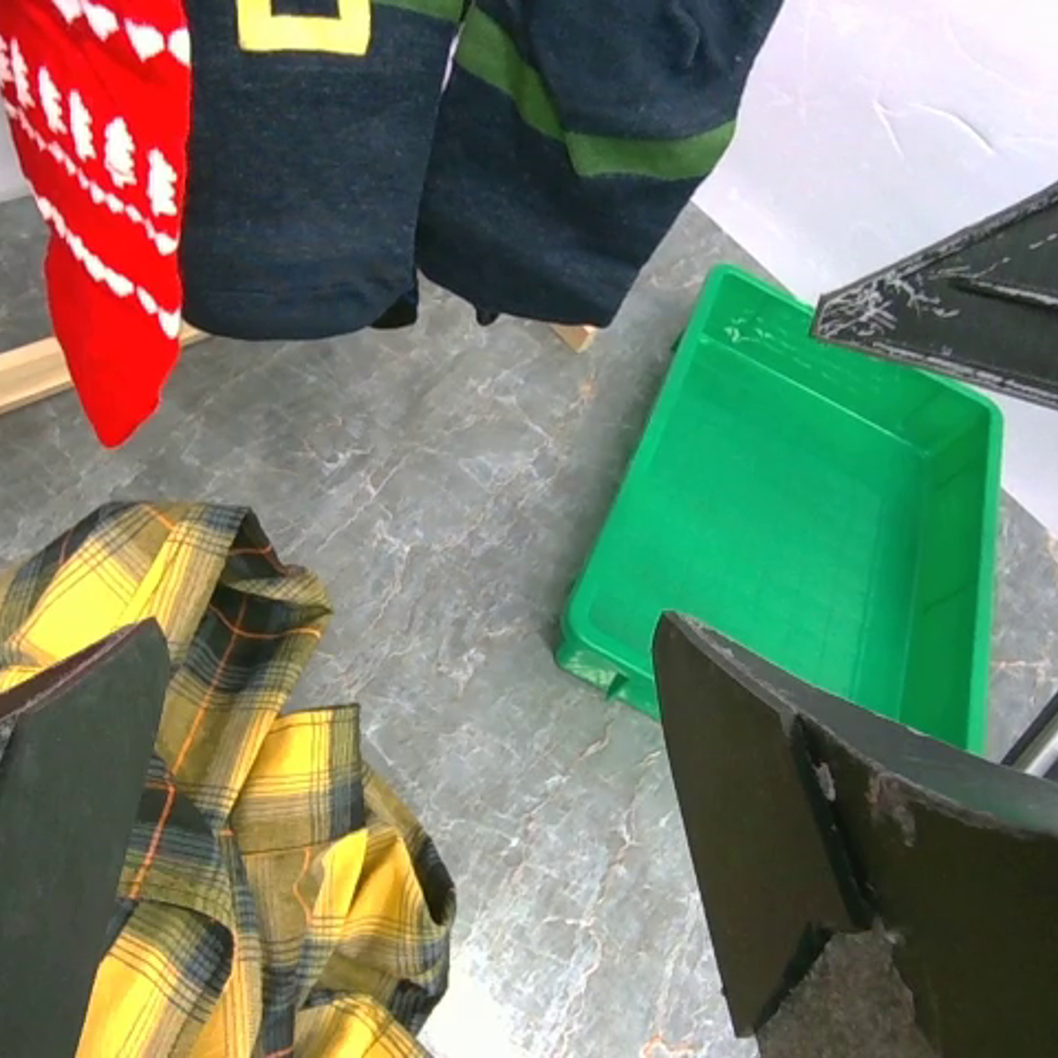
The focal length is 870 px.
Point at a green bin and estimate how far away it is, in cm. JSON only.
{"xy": [805, 505], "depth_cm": 63.1}
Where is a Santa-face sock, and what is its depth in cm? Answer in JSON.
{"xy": [93, 76], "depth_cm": 19.5}
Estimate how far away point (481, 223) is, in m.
0.27
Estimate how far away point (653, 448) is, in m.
0.54
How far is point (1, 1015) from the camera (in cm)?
9.0
